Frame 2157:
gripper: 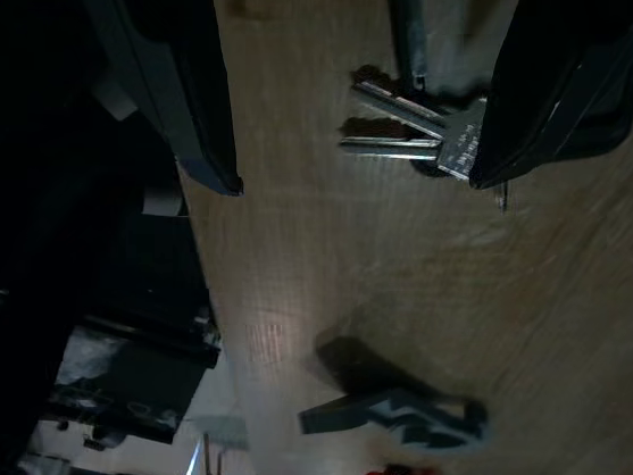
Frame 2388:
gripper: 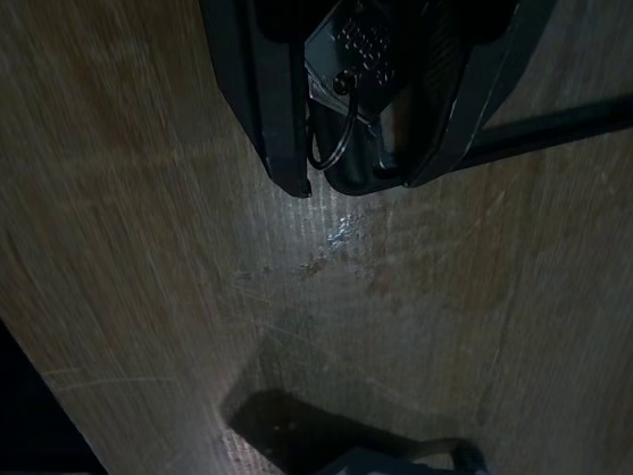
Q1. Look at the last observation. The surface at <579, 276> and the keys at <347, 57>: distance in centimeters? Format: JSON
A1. {"answer_cm": 12.4}

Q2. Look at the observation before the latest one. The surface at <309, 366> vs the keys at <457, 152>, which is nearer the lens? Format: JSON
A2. {"answer": "keys at <457, 152>"}

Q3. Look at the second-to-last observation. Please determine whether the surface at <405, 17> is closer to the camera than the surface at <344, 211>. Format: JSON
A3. {"answer": true}

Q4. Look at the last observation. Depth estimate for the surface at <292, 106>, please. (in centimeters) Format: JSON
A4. {"answer_cm": 6.9}

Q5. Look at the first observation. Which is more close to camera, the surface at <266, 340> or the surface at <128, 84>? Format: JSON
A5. {"answer": "surface at <128, 84>"}

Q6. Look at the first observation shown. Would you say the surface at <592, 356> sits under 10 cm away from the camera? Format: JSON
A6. {"answer": false}

